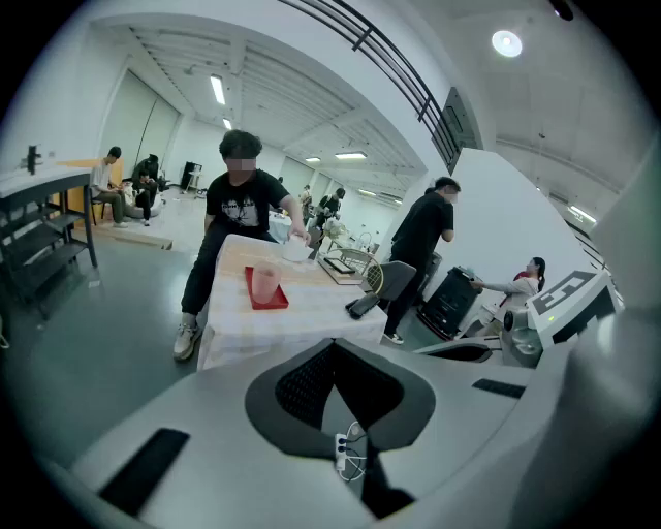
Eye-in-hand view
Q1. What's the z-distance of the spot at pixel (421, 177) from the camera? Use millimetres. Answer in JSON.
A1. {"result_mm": 2463}

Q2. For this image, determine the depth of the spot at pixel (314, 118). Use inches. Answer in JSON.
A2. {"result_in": 98.4}

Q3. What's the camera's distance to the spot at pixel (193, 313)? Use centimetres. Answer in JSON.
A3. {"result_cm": 70.3}

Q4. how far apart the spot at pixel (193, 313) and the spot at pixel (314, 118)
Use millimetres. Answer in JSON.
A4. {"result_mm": 3751}

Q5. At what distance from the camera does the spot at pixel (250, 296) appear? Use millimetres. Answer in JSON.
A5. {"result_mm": 394}

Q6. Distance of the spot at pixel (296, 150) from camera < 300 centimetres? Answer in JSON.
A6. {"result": false}

